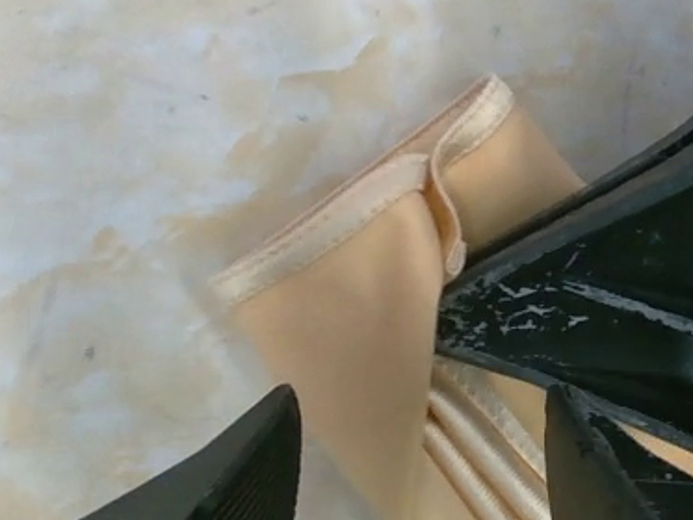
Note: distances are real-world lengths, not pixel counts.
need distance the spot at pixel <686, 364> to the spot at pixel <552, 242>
About 3.6 cm
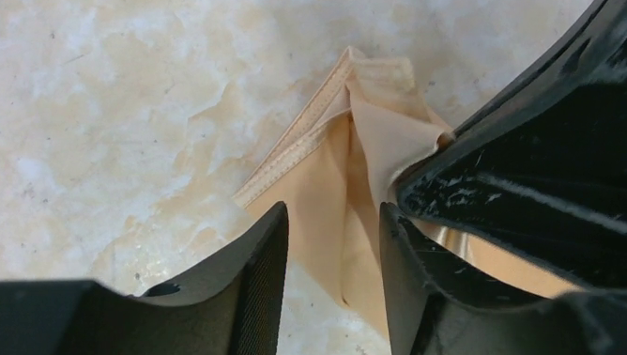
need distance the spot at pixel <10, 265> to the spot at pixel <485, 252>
About 22.4 cm
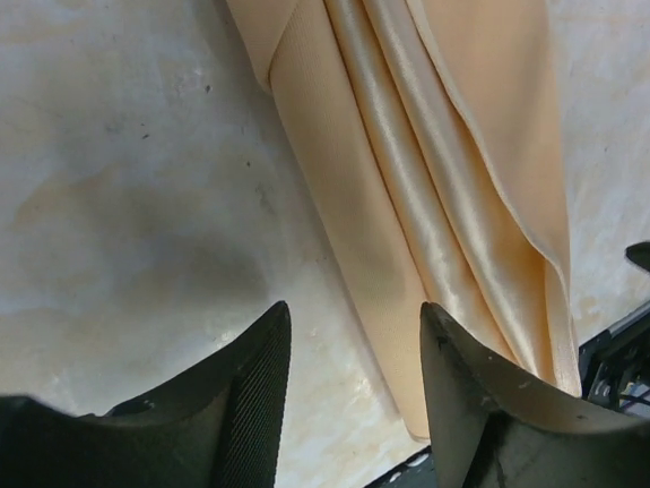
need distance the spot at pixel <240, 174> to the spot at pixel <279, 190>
About 1.4 cm
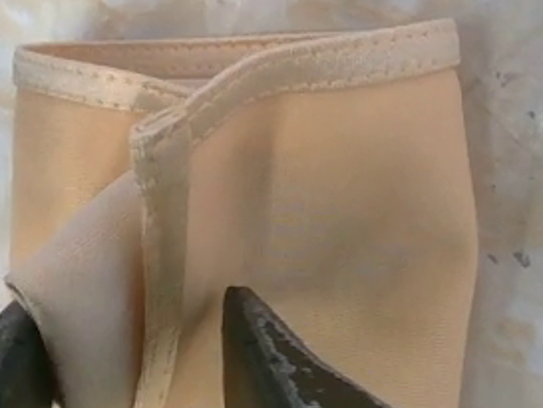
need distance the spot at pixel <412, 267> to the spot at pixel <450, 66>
About 3.6 cm
